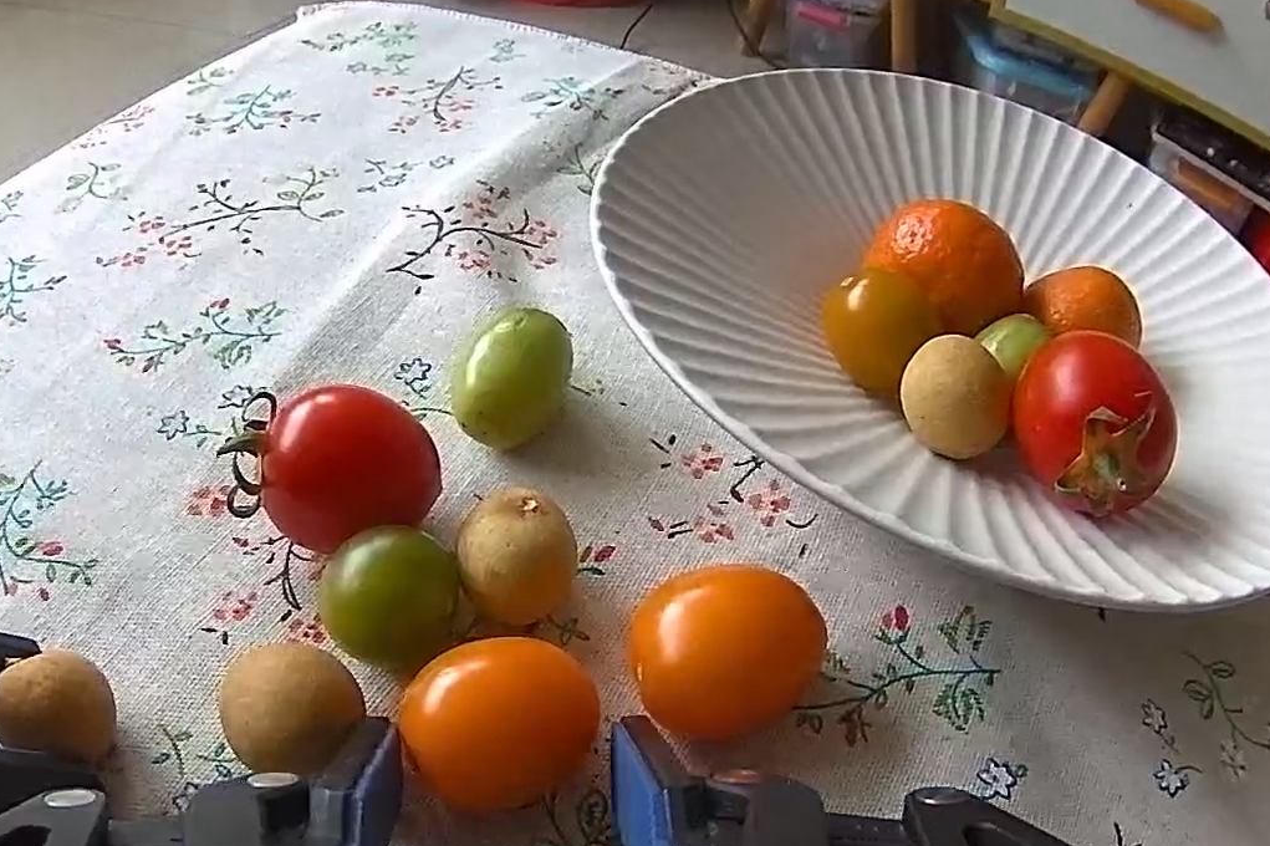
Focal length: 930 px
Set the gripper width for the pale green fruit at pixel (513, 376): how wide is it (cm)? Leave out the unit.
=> 2.7
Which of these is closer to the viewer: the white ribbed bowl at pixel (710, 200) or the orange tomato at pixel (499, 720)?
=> orange tomato
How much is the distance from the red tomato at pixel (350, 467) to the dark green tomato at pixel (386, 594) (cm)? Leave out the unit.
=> 2.7
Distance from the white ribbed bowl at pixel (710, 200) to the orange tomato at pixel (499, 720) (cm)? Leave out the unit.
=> 15.6
